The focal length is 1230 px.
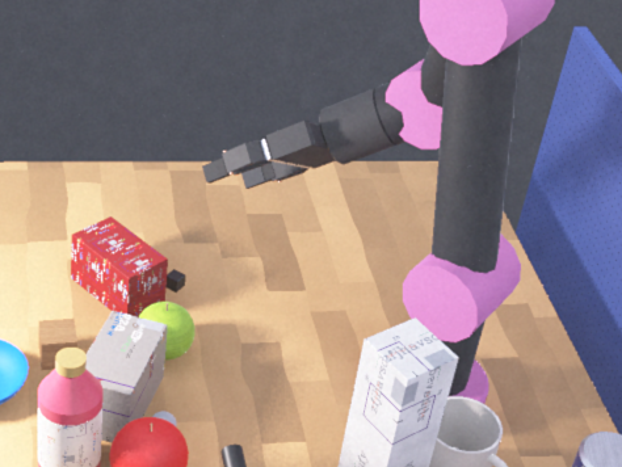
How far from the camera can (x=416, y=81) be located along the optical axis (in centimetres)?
136.4

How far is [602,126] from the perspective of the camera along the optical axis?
1710 mm

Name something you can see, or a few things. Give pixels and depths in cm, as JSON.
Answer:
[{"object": "box", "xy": [118, 268], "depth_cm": 147.4}, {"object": "bottle", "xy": [70, 421], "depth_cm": 123.4}]

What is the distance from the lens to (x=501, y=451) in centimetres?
141.3

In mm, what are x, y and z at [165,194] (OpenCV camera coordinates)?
(-203, -54, 1726)

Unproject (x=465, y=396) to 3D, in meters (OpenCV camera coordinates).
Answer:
(0.179, 0.190, 1.427)

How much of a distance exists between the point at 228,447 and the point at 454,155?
36.9 cm

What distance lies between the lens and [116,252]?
1497 mm

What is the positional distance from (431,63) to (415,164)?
0.574 metres

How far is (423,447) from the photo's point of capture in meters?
1.292

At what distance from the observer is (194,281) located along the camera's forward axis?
5.200 ft

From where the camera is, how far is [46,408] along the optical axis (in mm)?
1231

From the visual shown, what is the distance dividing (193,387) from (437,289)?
0.318 meters

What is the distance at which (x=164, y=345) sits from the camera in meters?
1.404

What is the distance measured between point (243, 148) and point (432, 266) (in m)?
0.267
